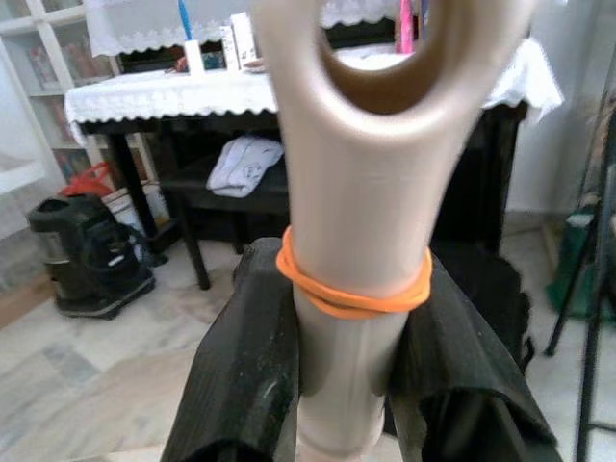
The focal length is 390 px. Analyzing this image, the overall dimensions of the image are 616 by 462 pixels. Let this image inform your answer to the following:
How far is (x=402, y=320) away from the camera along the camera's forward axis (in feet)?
0.219

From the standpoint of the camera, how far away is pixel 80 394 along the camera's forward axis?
111.7 cm

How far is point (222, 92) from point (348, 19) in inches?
17.09

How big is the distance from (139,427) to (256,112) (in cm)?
89.2

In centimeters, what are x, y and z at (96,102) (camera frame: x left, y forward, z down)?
(71.4, 128.5, -42.0)

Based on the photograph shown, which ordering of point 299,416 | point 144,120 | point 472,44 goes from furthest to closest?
point 144,120
point 299,416
point 472,44

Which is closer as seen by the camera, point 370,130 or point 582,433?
point 370,130

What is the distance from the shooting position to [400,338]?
0.072m

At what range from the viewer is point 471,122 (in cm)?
5.8

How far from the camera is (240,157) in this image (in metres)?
1.160

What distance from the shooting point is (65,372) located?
47.03 inches

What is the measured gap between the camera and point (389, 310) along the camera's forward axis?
0.059 meters

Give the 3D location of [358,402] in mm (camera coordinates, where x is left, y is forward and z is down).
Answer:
(-9, 78, 35)

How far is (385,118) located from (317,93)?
0.010 meters

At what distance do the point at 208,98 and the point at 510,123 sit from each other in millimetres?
817

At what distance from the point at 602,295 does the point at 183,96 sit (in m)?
1.140

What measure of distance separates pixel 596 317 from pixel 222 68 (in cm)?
117.5

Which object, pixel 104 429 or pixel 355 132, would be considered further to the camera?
pixel 104 429

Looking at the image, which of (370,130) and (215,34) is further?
(215,34)

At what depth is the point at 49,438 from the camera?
1004mm

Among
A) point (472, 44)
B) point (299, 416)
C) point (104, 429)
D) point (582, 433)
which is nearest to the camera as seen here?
point (472, 44)

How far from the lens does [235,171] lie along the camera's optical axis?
3.683 feet

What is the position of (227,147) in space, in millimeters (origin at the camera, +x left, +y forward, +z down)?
(261, 1200, -251)
